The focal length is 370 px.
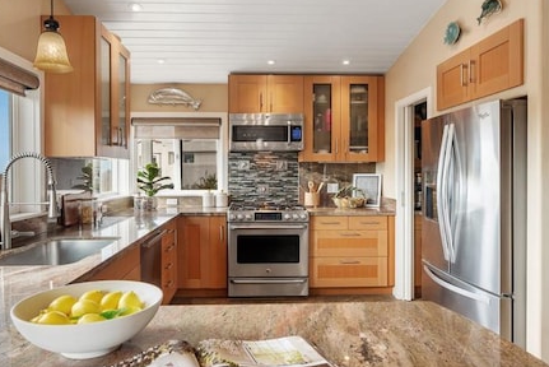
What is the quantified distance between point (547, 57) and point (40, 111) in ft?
8.95

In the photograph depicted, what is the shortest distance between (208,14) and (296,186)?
210 centimetres

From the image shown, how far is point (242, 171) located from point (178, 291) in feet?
4.58

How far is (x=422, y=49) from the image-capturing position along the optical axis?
290 centimetres

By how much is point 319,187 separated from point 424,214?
173 cm

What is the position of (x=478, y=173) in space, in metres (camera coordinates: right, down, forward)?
(1.07, -0.05, 1.85)

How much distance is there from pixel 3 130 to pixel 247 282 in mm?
2216

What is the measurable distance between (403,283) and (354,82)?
214 centimetres

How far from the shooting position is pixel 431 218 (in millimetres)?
2418

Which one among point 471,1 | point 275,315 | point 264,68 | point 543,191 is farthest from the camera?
point 264,68

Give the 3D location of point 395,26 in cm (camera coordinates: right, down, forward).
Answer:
(96, -124, 284)

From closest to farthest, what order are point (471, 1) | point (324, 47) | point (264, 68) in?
point (471, 1)
point (324, 47)
point (264, 68)

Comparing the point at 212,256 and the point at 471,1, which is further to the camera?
the point at 212,256

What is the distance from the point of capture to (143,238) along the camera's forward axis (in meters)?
2.33

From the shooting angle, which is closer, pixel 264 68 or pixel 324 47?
pixel 324 47

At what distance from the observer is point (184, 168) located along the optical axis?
4.51 m

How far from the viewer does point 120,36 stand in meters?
3.16

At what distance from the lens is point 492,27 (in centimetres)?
194

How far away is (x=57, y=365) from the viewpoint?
82 centimetres

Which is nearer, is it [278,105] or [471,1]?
[471,1]

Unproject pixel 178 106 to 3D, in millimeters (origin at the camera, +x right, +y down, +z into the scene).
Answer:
(-1063, -880, 4399)

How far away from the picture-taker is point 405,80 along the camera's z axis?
10.8ft

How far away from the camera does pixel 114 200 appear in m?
3.71
